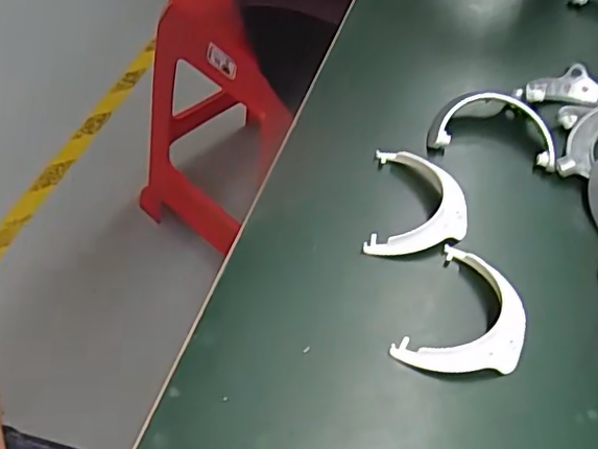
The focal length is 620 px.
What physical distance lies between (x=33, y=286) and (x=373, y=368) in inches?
45.87

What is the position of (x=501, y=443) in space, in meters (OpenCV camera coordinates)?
(0.086, 0.093, 0.263)

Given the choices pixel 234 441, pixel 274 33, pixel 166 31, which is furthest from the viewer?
pixel 166 31

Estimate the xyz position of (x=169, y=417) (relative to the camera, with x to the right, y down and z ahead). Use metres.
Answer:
(-0.052, 0.077, 0.248)

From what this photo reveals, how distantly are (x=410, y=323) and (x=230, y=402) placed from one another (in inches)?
3.63

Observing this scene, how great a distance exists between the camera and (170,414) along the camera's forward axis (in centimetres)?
24.8

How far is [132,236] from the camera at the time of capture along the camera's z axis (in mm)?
1253

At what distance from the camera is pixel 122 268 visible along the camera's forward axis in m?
1.264

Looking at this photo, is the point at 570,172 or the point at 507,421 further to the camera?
the point at 570,172

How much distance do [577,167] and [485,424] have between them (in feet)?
0.531

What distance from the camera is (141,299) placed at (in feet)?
4.173

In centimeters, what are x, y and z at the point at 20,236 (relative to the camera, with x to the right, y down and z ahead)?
(-57.2, 2.5, 126.8)

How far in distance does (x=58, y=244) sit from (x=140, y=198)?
212 mm

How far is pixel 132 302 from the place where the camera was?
127.5 cm

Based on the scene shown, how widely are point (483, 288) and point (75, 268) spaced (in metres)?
1.115

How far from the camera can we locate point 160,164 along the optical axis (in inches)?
44.03

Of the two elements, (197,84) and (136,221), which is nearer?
(197,84)

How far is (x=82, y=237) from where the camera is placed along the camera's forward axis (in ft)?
4.153

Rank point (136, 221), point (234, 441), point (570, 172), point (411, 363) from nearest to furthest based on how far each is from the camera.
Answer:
point (234, 441) → point (411, 363) → point (570, 172) → point (136, 221)

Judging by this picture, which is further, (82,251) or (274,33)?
(82,251)

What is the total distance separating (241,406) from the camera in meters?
0.255

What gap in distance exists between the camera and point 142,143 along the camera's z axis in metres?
1.247
